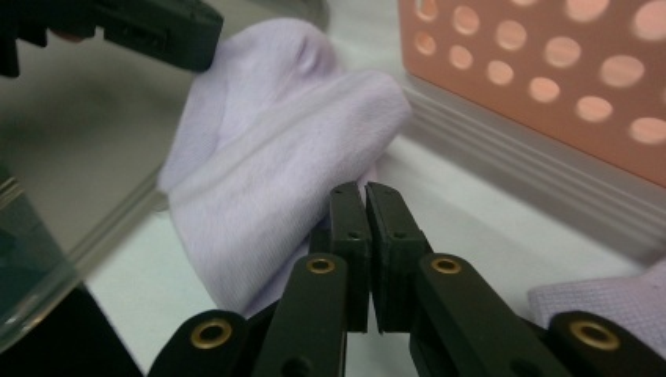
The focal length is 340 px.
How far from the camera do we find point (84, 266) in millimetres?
138

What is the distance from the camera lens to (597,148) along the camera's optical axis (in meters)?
0.113

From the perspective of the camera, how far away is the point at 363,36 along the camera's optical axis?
0.171 m

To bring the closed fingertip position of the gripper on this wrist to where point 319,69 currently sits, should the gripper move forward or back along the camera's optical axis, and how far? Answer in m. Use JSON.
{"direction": "forward", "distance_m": 0.030}

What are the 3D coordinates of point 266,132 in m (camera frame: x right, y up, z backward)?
(-0.021, 0.019, -0.112)

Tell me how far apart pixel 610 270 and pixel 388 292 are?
0.262 feet

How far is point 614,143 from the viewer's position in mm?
107

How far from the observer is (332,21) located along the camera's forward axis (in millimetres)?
181

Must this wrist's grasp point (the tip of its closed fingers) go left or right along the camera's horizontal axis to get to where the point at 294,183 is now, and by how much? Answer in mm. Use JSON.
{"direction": "left", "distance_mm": 19}

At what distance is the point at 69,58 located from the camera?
8.22 inches

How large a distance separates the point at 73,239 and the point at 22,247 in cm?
2.4

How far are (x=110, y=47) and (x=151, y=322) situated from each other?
0.173 meters

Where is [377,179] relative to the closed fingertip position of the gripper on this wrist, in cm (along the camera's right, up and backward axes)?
(0.9, 1.2, -2.1)

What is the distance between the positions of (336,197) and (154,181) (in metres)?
0.100

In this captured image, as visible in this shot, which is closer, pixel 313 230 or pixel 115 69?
pixel 313 230

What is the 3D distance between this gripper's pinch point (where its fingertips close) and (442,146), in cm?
4.8

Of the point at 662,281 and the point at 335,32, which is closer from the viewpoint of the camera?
the point at 662,281

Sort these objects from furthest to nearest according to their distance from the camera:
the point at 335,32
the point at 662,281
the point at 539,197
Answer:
the point at 335,32 → the point at 539,197 → the point at 662,281

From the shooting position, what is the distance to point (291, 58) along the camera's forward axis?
136mm

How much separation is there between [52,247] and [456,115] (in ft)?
0.589

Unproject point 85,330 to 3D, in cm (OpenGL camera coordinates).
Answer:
(-9.7, -5.6, -13.4)

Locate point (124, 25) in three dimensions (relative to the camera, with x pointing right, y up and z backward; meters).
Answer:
(-0.076, 0.060, -0.124)

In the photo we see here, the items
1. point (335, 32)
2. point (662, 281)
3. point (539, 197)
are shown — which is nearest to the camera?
point (662, 281)

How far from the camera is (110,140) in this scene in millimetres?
169

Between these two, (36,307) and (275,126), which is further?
(36,307)

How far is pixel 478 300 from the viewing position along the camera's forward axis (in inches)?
2.30
